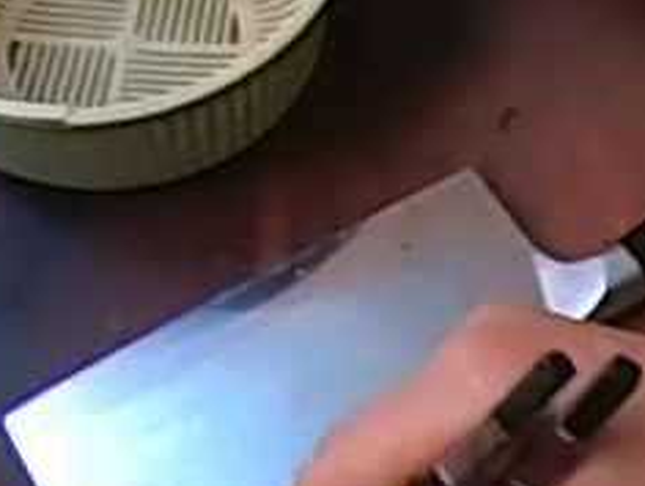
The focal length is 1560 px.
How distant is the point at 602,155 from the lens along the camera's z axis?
2.137 ft

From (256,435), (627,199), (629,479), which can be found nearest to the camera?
(629,479)

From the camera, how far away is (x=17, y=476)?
22.81 inches

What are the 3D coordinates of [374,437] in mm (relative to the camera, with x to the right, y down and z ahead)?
(11, 40, 324)

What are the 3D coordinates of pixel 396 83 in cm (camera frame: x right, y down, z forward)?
(3.2, -6.8, 66.5)

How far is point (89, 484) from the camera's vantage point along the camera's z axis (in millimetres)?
572

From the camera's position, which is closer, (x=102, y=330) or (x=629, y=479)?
(x=629, y=479)

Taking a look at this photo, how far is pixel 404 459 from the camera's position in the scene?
321 millimetres

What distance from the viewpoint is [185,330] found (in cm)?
60.4

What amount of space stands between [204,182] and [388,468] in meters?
0.331

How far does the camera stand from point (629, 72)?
2.205 feet

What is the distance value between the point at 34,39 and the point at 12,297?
130mm

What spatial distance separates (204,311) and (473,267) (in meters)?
0.106

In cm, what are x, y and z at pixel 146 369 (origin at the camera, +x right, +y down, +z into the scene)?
(-6.6, 4.8, 59.5)

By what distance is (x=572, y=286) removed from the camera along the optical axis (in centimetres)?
59.6

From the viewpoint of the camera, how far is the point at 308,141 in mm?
649

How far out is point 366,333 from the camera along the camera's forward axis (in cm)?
60.4

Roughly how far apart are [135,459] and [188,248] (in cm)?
9.5

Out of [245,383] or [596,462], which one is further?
[245,383]

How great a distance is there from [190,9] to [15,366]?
185mm

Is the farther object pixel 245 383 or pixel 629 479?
pixel 245 383

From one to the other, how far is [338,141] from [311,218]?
3.6 cm

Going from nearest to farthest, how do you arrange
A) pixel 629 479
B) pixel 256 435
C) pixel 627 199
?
1. pixel 629 479
2. pixel 256 435
3. pixel 627 199
